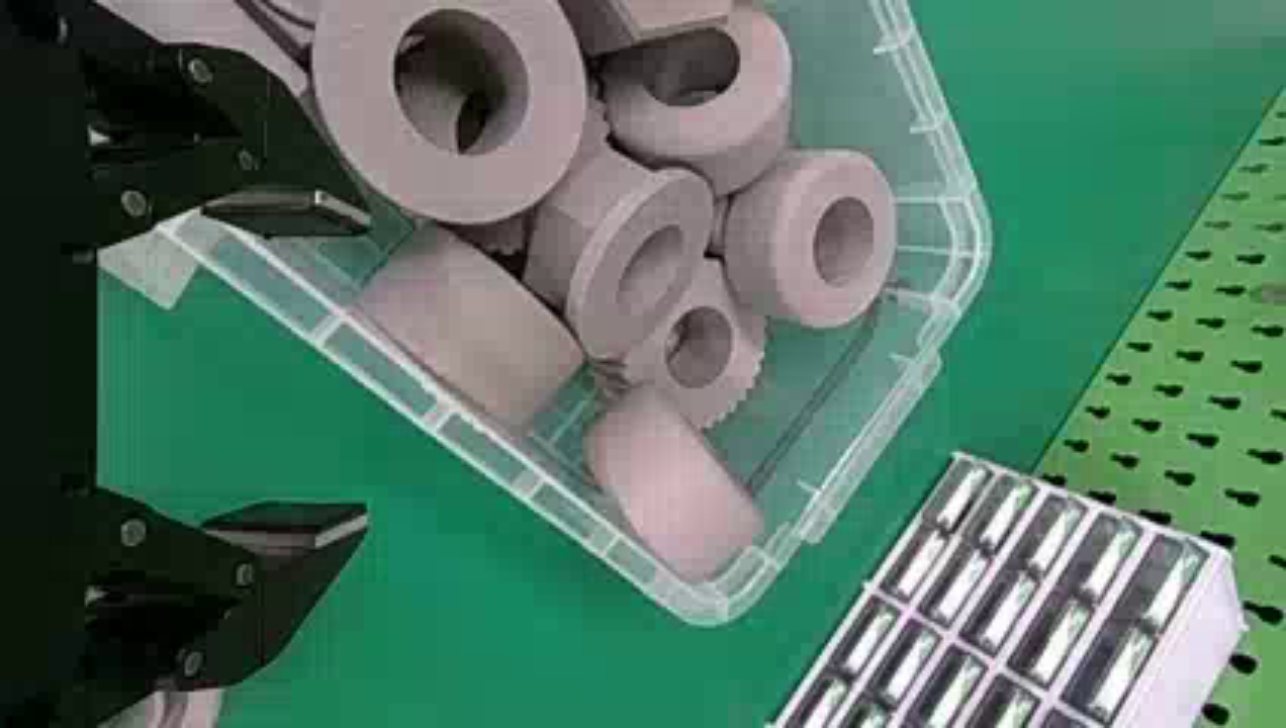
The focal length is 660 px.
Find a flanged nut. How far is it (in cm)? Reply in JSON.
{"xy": [693, 86], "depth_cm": 36.7}
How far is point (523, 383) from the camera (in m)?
0.282
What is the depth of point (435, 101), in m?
0.281
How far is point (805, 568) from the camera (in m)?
0.582
